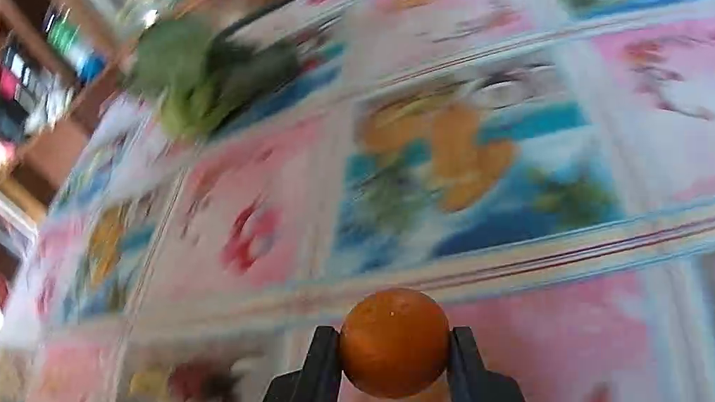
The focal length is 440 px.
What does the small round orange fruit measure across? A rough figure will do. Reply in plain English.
The small round orange fruit: about 3 cm.
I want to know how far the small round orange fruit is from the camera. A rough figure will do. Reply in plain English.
Looks like 11 cm.
